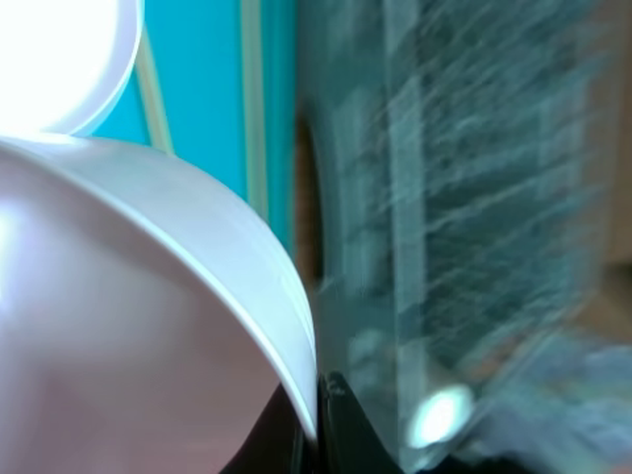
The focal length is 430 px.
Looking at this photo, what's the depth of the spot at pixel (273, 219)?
13.6 inches
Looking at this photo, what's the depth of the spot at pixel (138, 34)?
9.8 inches
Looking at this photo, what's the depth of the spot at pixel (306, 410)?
2.8 inches
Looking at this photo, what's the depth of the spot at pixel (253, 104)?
12.7 inches
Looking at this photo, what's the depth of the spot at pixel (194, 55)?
11.3 inches
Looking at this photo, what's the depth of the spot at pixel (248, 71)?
12.5 inches
